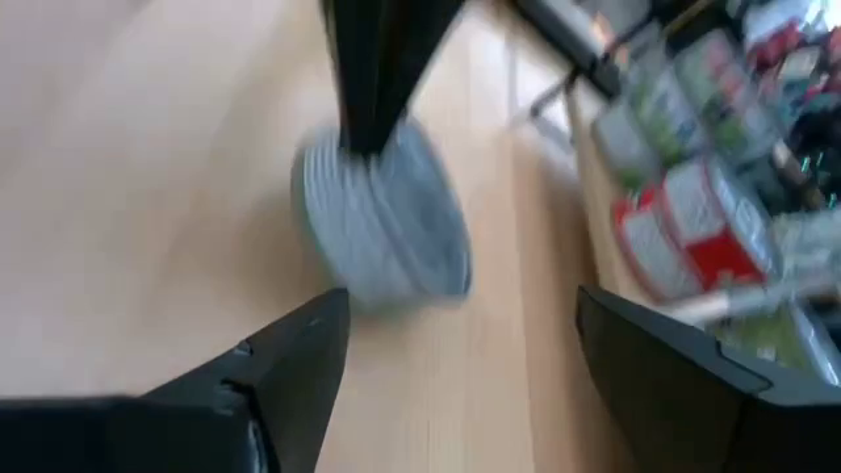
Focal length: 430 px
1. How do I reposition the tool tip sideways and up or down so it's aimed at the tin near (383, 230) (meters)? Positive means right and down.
-0.02, +0.00
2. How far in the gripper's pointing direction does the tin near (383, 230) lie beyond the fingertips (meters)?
0.04
